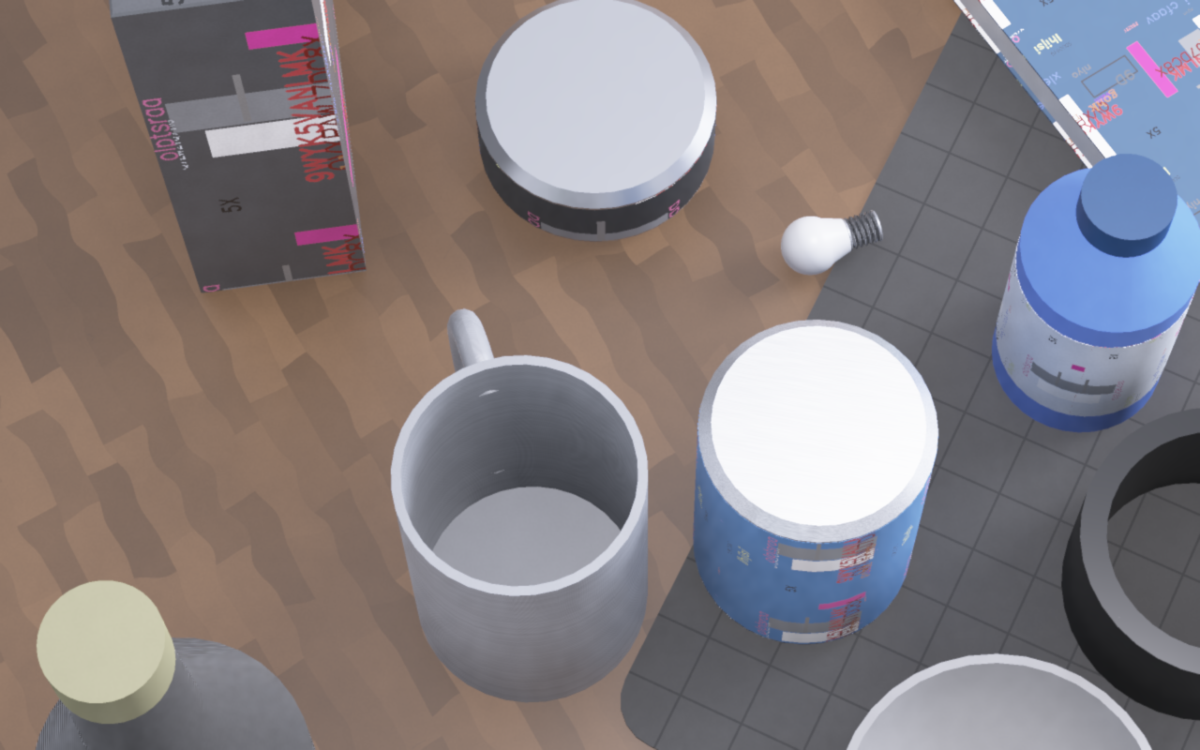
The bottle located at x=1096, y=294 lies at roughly 95.7 cm from the camera.
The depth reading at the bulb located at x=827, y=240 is 105.2 cm.
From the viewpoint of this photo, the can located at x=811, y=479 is 92.0 cm away.
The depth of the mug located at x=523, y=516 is 103.0 cm.
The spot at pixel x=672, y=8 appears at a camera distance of 111.1 cm.
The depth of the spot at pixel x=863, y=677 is 101.0 cm.
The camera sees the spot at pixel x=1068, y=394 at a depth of 101.4 cm.
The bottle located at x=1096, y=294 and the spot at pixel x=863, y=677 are 15.4 cm apart.
